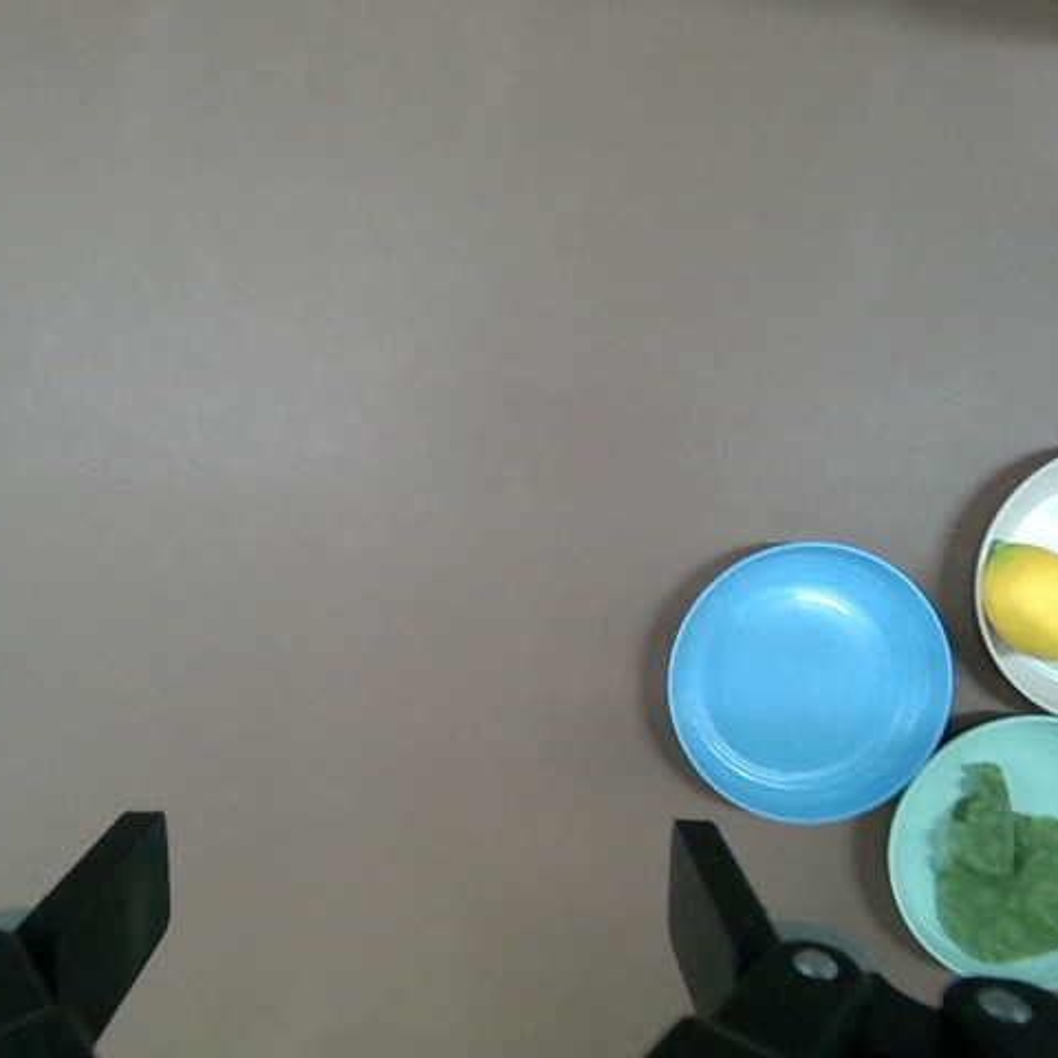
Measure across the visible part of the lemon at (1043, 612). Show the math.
Real size ≈ 7.4 cm
Endpoints: (1038, 658), (1052, 551)
Apparent size = sqrt((1052 - 1038)^2 + (658 - 551)^2) = 108 px
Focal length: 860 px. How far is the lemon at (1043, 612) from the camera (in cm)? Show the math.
Depth = focal length * real size / apparent size = 860 * 7.4 / 108 = 58.9 cm
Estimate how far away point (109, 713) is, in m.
0.63
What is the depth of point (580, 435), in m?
0.61
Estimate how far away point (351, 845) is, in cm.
63.3
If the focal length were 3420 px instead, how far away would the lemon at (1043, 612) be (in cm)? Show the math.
Depth = focal length * real size / apparent size = 3420 * 7.4 / 108 = 234.3 cm
